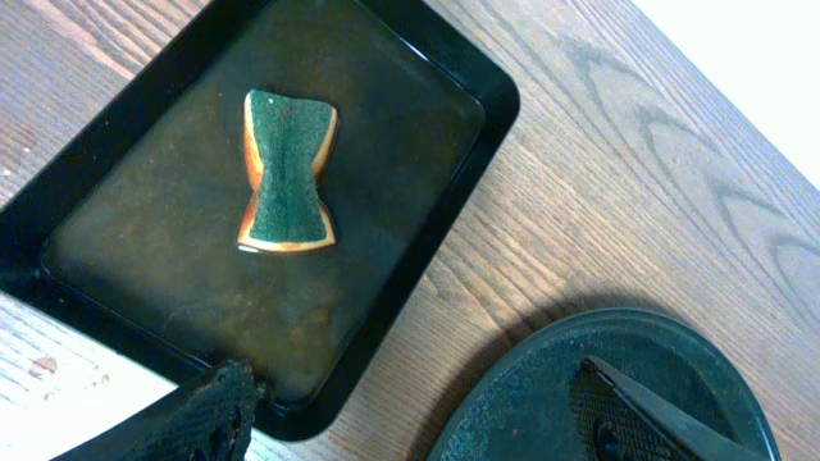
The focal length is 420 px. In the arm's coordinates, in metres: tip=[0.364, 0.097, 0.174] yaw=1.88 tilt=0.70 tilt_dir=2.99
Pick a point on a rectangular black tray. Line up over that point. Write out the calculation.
Rectangular black tray: at (121, 260)
Going straight down, the gripper lands at: (310, 325)
Offset right in the picture ≈ -0.106 m
Offset up in the picture ≈ 0.036 m
Picture right, in the arm's axes = (cos(yaw), sin(yaw)) = (cos(1.88), sin(1.88)) = (-0.304, 0.953)
Picture up, in the arm's axes = (-sin(yaw), cos(yaw)) = (-0.953, -0.304)
Move = offset right * picture right + offset up * picture up = -0.106 * (-0.304, 0.953) + 0.036 * (-0.953, -0.304) = (-0.002, -0.112) m
Target = tip + move = (0.364, 0.097) + (-0.002, -0.112) = (0.362, -0.015) m
Distance to move = sqrt((-0.002)^2 + (-0.112)^2) = 0.112 m
Lined up to begin with (within 0.02 m)? 0.112 >= 0.02, so no
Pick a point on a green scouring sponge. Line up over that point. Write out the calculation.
Green scouring sponge: at (291, 123)
Going straight down, the gripper lands at: (310, 325)
Offset right in the picture ≈ -0.020 m
Offset up in the picture ≈ 0.117 m
Picture right, in the arm's axes = (cos(yaw), sin(yaw)) = (cos(1.88), sin(1.88)) = (-0.304, 0.953)
Picture up, in the arm's axes = (-sin(yaw), cos(yaw)) = (-0.953, -0.304)
Move = offset right * picture right + offset up * picture up = -0.020 * (-0.304, 0.953) + 0.117 * (-0.953, -0.304) = (-0.105, -0.055) m
Target = tip + move = (0.364, 0.097) + (-0.105, -0.055) = (0.259, 0.042) m
Distance to move = sqrt((-0.105)^2 + (-0.055)^2) = 0.119 m
Lined up to begin with (within 0.02 m)? 0.119 >= 0.02, so no
